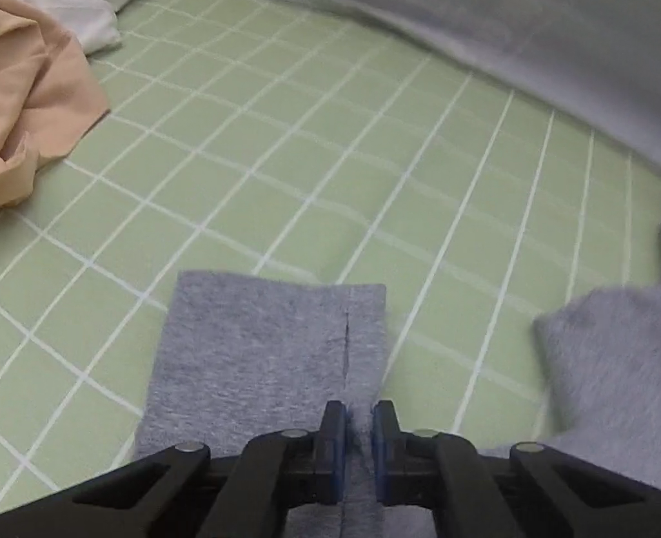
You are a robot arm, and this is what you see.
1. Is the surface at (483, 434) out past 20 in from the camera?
nope
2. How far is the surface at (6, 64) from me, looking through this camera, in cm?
It's 24.5 cm away.
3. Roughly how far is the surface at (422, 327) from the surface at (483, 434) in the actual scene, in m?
roughly 0.058 m
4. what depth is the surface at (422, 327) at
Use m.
0.226 m or so.
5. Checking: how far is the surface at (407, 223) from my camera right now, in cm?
I'd estimate 26.3 cm.
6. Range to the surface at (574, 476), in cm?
That's 7.7 cm.
